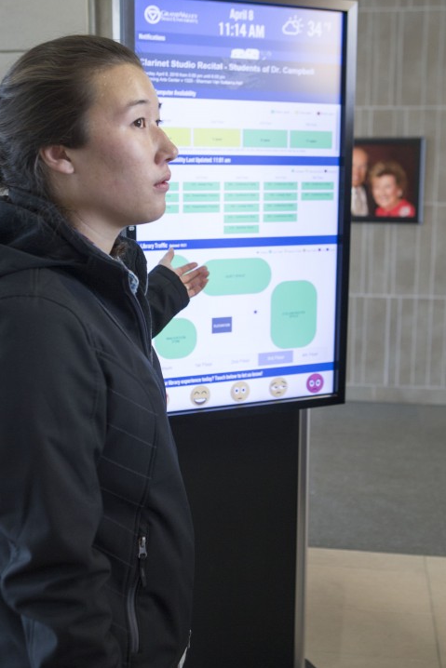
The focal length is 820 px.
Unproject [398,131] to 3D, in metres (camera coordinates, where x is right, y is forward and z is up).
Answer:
(1.27, 5.90, 1.47)

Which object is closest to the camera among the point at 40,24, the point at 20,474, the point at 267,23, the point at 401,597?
the point at 20,474

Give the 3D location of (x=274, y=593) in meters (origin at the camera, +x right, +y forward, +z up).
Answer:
(0.13, 2.16, -0.68)

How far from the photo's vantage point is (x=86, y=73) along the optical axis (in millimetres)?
1150

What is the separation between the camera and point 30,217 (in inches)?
43.3

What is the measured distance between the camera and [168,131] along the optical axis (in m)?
1.80

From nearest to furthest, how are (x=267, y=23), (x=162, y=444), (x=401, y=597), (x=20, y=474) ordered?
(x=20, y=474) < (x=162, y=444) < (x=267, y=23) < (x=401, y=597)

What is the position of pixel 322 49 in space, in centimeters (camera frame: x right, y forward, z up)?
(24, 194, 68)

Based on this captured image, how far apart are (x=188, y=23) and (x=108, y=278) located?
0.88m

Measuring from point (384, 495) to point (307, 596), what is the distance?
4.05ft

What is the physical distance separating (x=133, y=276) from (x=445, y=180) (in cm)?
508

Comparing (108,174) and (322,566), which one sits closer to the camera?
(108,174)

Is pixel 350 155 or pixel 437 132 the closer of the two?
pixel 350 155

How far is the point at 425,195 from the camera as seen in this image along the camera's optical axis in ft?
19.5

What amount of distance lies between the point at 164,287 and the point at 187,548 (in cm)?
69

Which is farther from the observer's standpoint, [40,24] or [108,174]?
[40,24]

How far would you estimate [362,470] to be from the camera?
4.61 m

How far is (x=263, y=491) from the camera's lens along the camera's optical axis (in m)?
2.10

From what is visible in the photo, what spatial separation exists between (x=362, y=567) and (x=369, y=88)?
377 centimetres

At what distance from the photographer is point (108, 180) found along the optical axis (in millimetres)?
1180

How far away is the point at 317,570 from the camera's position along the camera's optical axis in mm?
3331

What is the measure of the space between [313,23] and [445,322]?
4.35 m

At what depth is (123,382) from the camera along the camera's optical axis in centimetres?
109
